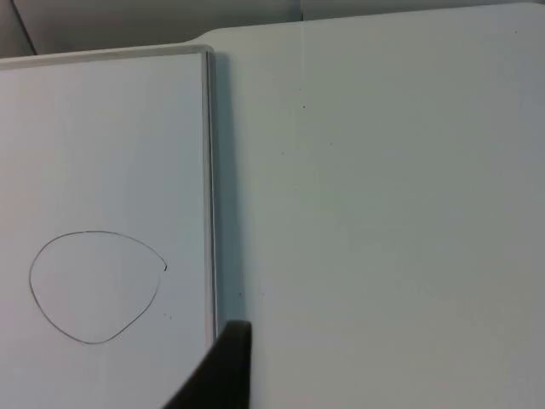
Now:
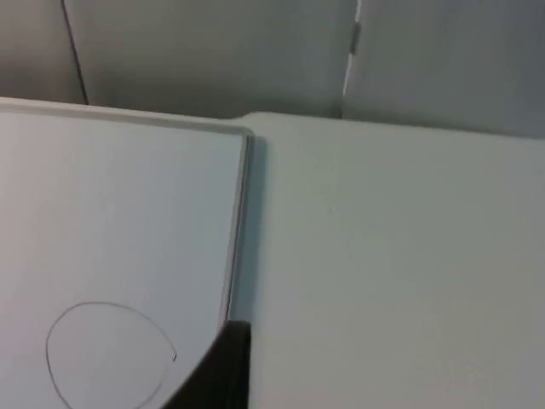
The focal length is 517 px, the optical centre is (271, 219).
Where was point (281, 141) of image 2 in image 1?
[243, 52]
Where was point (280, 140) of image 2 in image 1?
[242, 51]
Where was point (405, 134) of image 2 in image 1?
[371, 24]
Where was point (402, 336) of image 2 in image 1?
[395, 211]
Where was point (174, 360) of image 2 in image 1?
[165, 270]
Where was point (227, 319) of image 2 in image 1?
[214, 225]
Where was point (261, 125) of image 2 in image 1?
[220, 41]
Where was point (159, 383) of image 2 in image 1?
[154, 294]
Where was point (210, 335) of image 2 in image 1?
[199, 242]
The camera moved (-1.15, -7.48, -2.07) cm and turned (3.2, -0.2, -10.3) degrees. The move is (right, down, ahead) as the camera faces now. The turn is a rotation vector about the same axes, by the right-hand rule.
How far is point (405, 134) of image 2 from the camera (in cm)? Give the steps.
In image 1: (371, 24)
Lens distortion: small
Without the rotation = (371, 24) rotated by (-3.2, 0.2, 10.3) degrees = (401, 77)
Disparity in y = 77 - 134 = -57 px
Pixels from centre = 77 - 219 = -142 px
Depth = (focal length * move down - pixels from centre * move ahead) / disparity = (517 * (-7.48) - (-142) * (-2.07)) / (-57) = (-3867.16 - 293.94) / (-57) = -4161.1 / (-57) = 73.0 cm
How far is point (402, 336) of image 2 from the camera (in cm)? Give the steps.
In image 1: (395, 211)
Lens distortion: small
Without the rotation = (395, 211) rotated by (-3.2, 0.2, 10.3) degrees = (394, 262)
Disparity in y = 262 - 336 = -74 px
Pixels from centre = 262 - 219 = 43 px
Depth = (focal length * move down - pixels from centre * move ahead) / disparity = (517 * (-7.48) - 43 * (-2.07)) / (-74) = (-3867.16 - (-89.01)) / (-74) = -3778.15 / (-74) = 51.1 cm
